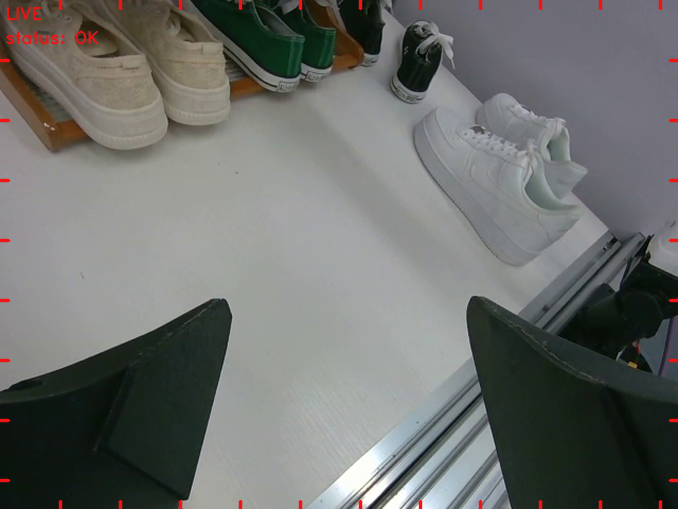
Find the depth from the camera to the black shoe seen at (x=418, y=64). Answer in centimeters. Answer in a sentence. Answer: From where the picture was taken, the black shoe seen at (x=418, y=64) is about 68.4 cm away.
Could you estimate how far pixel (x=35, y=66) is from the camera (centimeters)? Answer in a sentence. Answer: Pixel (x=35, y=66) sits 41.0 cm from the camera.
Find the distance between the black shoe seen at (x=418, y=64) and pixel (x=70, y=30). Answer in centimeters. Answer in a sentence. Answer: A straight line from the black shoe seen at (x=418, y=64) to pixel (x=70, y=30) would be 49.7 cm long.
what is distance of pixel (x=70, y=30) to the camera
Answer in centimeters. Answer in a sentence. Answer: The scene depth at pixel (x=70, y=30) is 38.1 cm.
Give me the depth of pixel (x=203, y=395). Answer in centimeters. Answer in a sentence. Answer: The scene depth at pixel (x=203, y=395) is 12.4 cm.
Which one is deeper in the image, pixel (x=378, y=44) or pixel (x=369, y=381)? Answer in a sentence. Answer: From the camera's viewpoint, the farther of pixel (x=369, y=381) and pixel (x=378, y=44) is pixel (x=378, y=44).
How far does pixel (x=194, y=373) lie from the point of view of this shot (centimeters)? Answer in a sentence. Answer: In this image, the depth of pixel (x=194, y=373) is roughly 11.6 cm.
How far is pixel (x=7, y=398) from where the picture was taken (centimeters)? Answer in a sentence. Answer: Pixel (x=7, y=398) sits 6.1 cm from the camera.
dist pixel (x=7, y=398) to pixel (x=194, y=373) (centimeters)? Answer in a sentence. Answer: The vector from pixel (x=7, y=398) to pixel (x=194, y=373) has a length of 5.7 cm.
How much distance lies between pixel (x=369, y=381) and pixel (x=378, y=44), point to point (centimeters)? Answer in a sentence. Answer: The distance separating pixel (x=369, y=381) and pixel (x=378, y=44) is roughly 57.3 cm.
